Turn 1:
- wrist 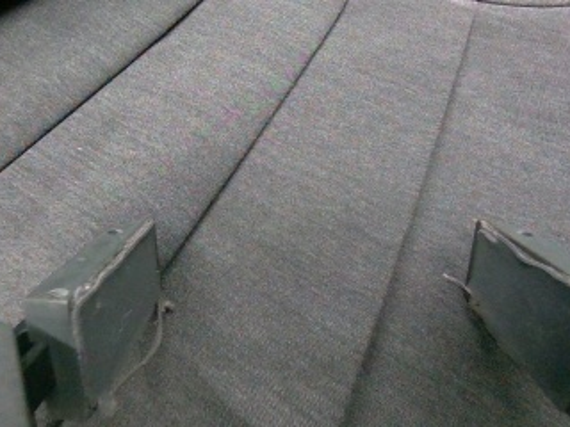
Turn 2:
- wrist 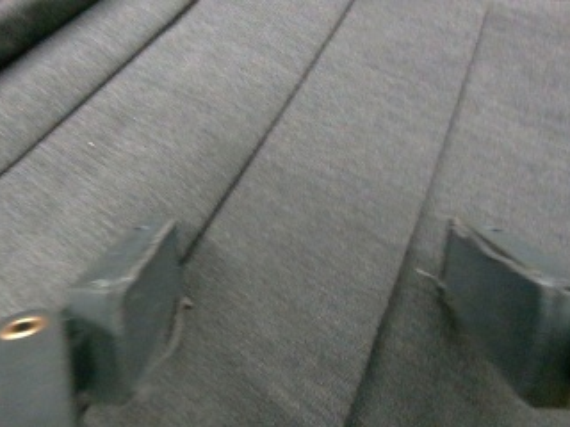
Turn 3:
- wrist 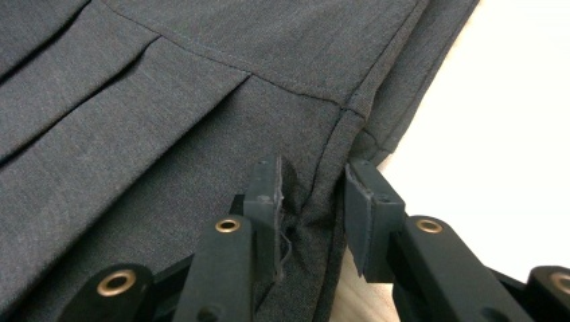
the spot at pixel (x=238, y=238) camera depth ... 2.6 inches
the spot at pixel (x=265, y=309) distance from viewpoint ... 3.7 inches
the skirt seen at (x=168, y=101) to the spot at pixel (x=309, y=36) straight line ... 3.2 inches
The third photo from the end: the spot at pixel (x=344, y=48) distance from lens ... 6.1 inches
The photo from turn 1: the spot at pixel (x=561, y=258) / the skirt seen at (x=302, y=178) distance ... 2.9 inches
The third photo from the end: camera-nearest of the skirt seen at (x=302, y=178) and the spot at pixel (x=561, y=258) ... the spot at pixel (x=561, y=258)
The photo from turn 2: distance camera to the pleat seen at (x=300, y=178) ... 4.7 inches
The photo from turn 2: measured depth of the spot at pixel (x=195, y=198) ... 4.5 inches
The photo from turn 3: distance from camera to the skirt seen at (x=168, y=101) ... 6.1 inches
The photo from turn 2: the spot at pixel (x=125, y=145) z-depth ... 4.8 inches
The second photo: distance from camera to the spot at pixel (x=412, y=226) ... 4.3 inches
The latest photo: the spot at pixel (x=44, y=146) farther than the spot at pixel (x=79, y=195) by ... 1.1 inches
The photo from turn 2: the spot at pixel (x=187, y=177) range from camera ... 4.7 inches
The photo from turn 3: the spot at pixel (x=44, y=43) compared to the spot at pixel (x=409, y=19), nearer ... the spot at pixel (x=409, y=19)
